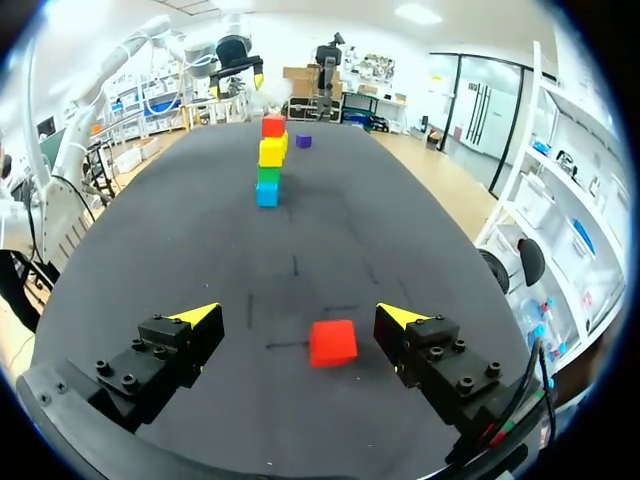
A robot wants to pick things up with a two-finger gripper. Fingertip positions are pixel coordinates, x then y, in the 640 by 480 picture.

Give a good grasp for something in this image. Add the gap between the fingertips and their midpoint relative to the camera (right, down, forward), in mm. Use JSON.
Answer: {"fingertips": [[297, 349], [360, 346]], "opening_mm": 53, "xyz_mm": [19, 94, 153]}

